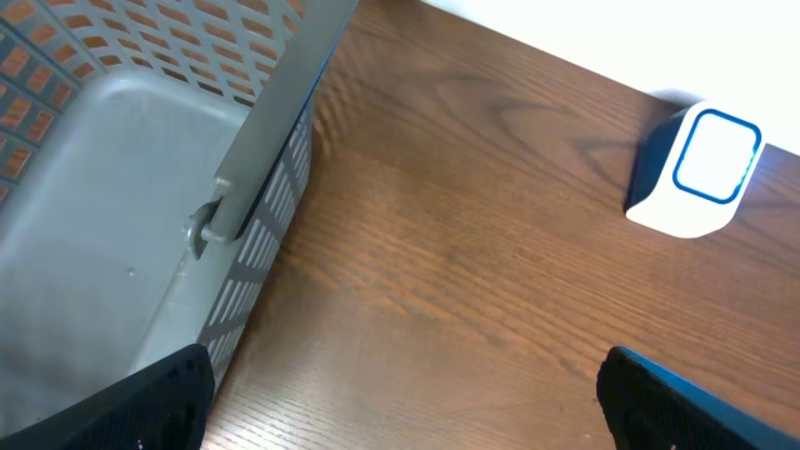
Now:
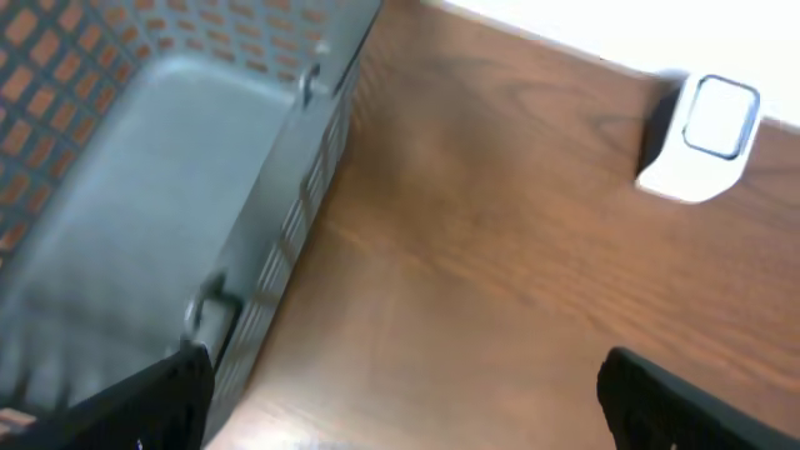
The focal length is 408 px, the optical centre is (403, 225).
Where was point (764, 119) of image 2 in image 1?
[765, 150]
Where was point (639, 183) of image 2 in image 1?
[626, 218]
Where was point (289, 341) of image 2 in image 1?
[247, 386]
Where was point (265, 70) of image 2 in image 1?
[220, 93]
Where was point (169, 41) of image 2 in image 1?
[113, 59]
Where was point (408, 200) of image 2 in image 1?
[377, 234]
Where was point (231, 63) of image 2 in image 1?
[184, 83]
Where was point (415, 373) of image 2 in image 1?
[378, 419]
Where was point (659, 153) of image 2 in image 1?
[651, 189]
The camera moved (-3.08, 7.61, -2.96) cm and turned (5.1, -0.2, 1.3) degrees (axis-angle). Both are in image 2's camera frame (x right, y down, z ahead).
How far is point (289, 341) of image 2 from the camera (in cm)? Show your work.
In image 1: (247, 386)
Lens distortion: small
Corrected for the turn = (247, 386) rotated by (-5.1, 0.2, -1.3) degrees = (247, 433)
Parallax in y = 433 - 341 = 92 px
Pixels from centre = 433 - 225 = 208 px
Depth = (focal length * move down - pixels from centre * move ahead) / parallax = (408 * 7.61 - 208 * (-2.96)) / 92 = (3104.88 - (-615.68)) / 92 = 3720.56 / 92 = 40.4 cm
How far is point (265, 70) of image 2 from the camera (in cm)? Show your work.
In image 1: (220, 93)
Lens distortion: small
Corrected for the turn = (220, 93) rotated by (-5.1, 0.2, -1.3) degrees = (224, 136)
Parallax in y = 136 - 70 = 66 px
Pixels from centre = 136 - 225 = -89 px
Depth = (focal length * move down - pixels from centre * move ahead) / parallax = (408 * 7.61 - (-89) * (-2.96)) / 66 = (3104.88 - 263.44) / 66 = 2841.44 / 66 = 43.1 cm
